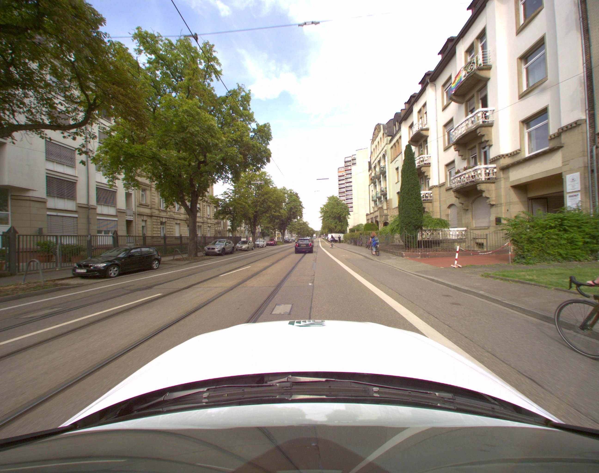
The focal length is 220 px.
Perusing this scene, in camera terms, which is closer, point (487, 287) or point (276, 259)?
point (487, 287)

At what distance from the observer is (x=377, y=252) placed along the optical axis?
1606cm

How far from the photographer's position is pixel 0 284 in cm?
848

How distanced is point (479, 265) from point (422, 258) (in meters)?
3.45

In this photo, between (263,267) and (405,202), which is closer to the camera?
(263,267)

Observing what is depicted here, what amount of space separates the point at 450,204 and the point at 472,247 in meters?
4.91

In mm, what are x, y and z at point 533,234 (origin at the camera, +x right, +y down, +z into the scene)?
(9215, -10, 8973)

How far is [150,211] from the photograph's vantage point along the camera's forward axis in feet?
90.8

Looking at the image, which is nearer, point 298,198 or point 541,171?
point 541,171

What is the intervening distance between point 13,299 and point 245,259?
10870mm

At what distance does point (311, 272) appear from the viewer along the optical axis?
31.2ft

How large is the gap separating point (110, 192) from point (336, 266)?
24567 mm

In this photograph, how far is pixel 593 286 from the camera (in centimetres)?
259

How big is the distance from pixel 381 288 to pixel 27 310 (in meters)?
8.73

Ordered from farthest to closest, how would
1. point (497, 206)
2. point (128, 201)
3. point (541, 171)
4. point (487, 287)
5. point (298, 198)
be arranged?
point (298, 198) → point (128, 201) → point (497, 206) → point (541, 171) → point (487, 287)

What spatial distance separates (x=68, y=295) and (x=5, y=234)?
8167 millimetres

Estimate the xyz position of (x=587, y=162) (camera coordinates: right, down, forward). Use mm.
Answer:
(11746, -2985, 9266)

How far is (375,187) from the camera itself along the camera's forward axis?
4278 centimetres

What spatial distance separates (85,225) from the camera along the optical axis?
19.8 metres

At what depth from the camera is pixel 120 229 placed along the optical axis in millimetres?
23376

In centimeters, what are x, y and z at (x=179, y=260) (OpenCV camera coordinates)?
(-962, 191, 1734)

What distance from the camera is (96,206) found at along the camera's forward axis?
68.8ft

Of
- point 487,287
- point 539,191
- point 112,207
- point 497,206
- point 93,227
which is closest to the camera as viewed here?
point 487,287
